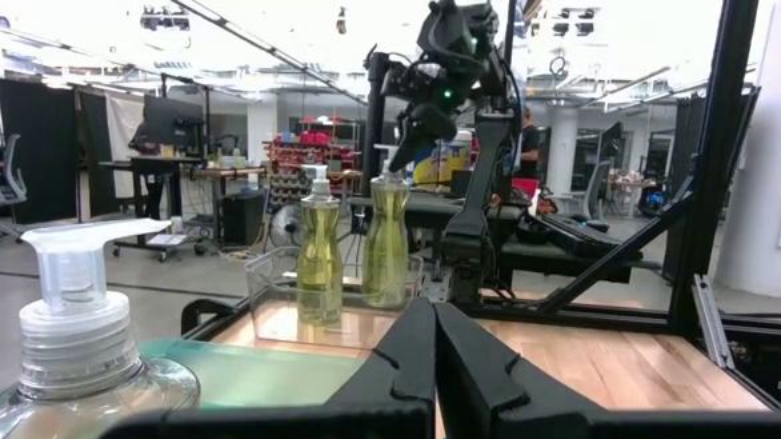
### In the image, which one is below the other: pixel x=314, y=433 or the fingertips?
pixel x=314, y=433

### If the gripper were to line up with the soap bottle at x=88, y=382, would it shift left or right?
left

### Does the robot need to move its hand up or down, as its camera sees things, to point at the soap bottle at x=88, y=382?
down

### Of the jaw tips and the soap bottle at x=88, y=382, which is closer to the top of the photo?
the jaw tips

